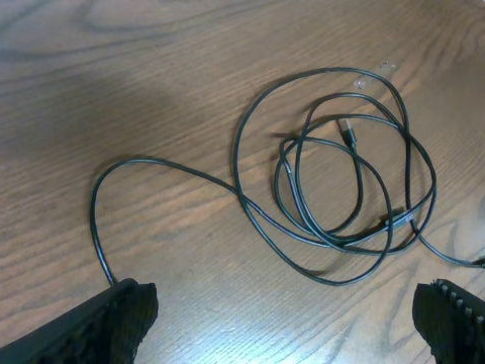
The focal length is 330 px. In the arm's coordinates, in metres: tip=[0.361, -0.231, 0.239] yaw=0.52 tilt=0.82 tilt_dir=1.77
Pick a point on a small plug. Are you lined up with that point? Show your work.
Small plug: at (349, 135)
Spot straight below the gripper: (205, 289)
Gap right in the picture ≈ 0.155 m
Gap up in the picture ≈ 0.178 m
Picture right, in the arm's axes = (cos(yaw), sin(yaw)) = (cos(0.52), sin(0.52)) = (0.868, 0.497)
Picture up, in the arm's axes = (-sin(yaw), cos(yaw)) = (-0.497, 0.868)
Move = gap right × picture right + gap up × picture up = 0.155 × (0.868, 0.497) + 0.178 × (-0.497, 0.868) = (0.046, 0.232) m
Target = tip + move = (0.361, -0.231) + (0.046, 0.232) = (0.407, 0.001) m
Length of the move = √(0.046² + 0.232²) = 0.237 m
Lined up (within 0.02 m)? 0.237 ≥ 0.02, so no
